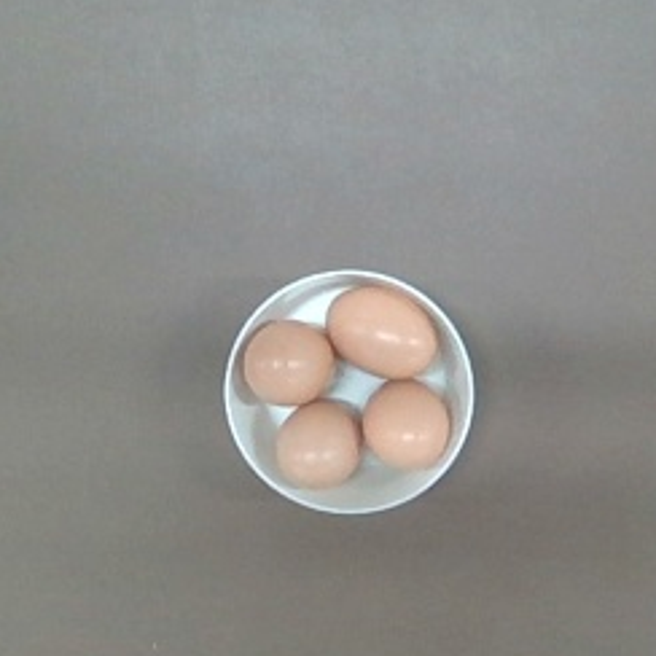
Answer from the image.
From where this photo was taken, how far away is the brown egg at pixel column 375, row 323? Roughly is fine. Answer in a sentence.
=> The brown egg at pixel column 375, row 323 sits about 20 inches away.
What does the brown egg at pixel column 375, row 323 measure across? Roughly is fine. Answer in a sentence.
=> That'd be about 2 inches.
